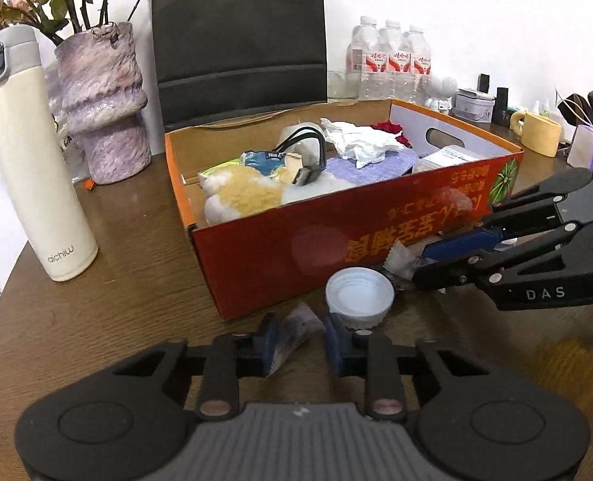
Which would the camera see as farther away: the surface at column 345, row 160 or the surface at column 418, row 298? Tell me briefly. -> That's the surface at column 345, row 160.
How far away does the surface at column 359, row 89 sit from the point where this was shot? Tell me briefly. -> Roughly 50.9cm from the viewpoint.
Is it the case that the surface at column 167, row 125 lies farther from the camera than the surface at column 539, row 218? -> Yes.
